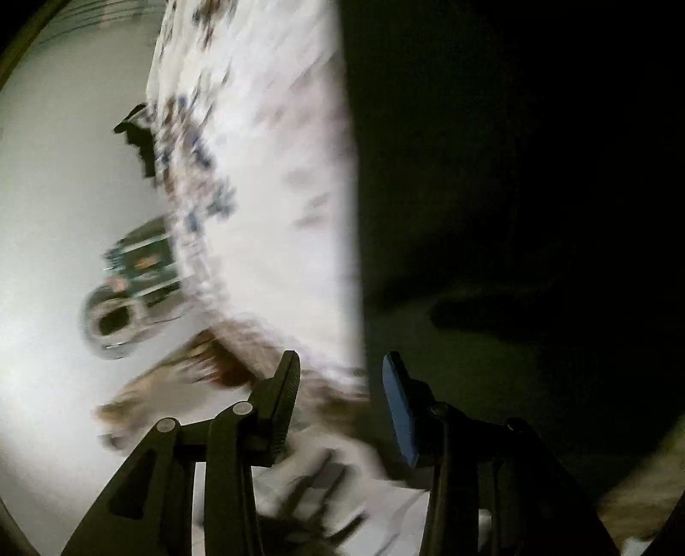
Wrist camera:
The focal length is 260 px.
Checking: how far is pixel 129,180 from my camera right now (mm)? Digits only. 1025
